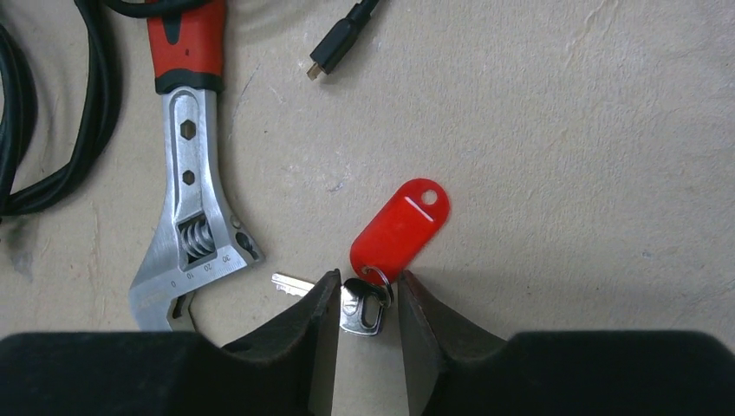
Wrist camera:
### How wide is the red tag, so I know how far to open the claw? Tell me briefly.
Around 0.022 m across.

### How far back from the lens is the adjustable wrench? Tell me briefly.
Roughly 0.160 m.

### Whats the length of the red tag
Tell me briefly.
I'd put the red tag at 0.049 m.

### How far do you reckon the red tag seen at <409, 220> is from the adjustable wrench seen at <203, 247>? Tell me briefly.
Close to 0.088 m.

